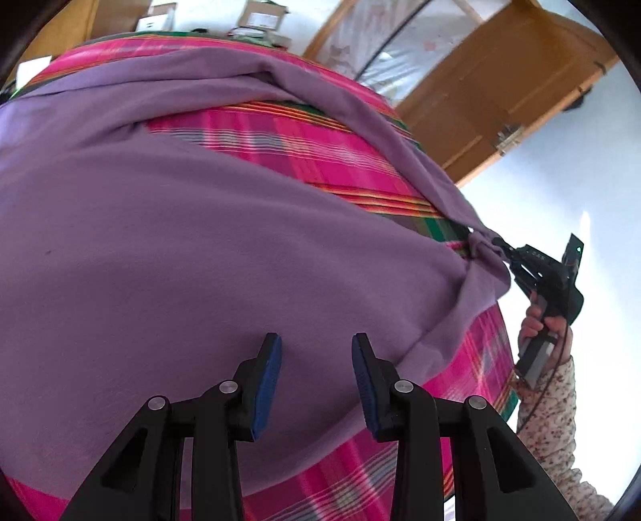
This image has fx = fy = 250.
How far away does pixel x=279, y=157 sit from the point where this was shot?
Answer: 7.7 in
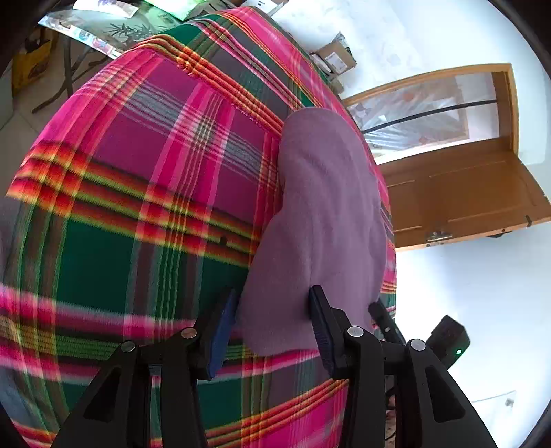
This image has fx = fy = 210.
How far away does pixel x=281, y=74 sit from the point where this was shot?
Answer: 7.8 in
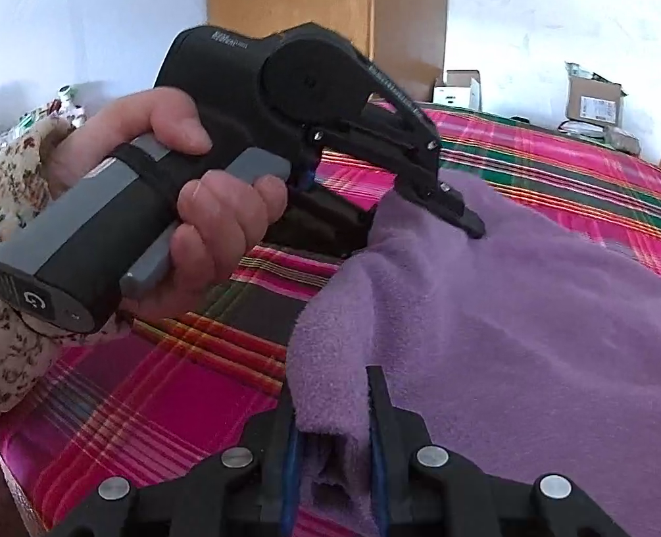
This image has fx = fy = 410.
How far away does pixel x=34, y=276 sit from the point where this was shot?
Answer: 3.6 in
